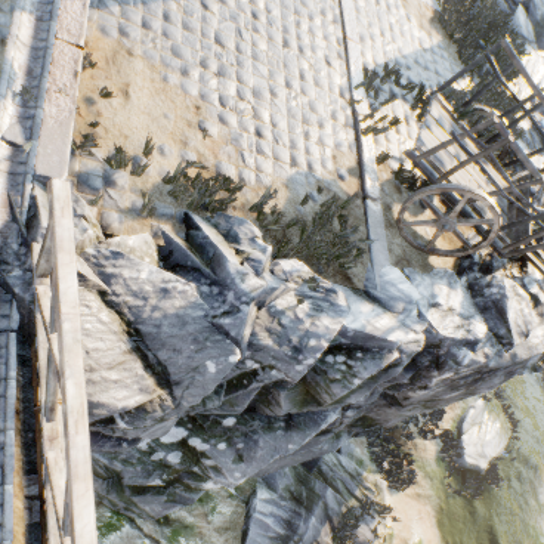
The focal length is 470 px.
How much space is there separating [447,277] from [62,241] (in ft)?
18.1

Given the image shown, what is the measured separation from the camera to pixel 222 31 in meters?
6.41

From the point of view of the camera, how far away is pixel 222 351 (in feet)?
14.7

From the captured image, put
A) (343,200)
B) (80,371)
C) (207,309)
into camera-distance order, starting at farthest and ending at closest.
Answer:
(343,200)
(207,309)
(80,371)

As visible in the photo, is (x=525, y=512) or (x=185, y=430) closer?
(x=185, y=430)

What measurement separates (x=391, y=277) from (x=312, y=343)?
66.5 inches

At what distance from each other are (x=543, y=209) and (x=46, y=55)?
7.69 m

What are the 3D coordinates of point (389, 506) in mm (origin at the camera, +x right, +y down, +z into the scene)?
(3268, 6655, 13235)

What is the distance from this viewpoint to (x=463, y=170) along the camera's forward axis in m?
6.59

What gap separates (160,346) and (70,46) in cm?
320

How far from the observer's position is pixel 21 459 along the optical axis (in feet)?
10.6

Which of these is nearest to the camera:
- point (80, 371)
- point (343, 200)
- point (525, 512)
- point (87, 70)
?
point (80, 371)

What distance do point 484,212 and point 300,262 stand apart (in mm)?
2764

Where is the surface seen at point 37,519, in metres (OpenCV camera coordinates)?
(-1.70, 1.80, 3.13)

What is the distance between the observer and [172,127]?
17.5 feet

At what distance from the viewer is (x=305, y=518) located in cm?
1150

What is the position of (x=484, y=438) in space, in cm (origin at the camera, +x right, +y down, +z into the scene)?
(763, 614, 1766)

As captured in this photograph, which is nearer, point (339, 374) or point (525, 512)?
point (339, 374)

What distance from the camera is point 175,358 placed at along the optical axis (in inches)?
167

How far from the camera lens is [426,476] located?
15690mm

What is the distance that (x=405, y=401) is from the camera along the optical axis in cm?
730

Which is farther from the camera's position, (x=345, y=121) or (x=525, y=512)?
(x=525, y=512)

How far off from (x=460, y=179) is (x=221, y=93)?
3.22 meters
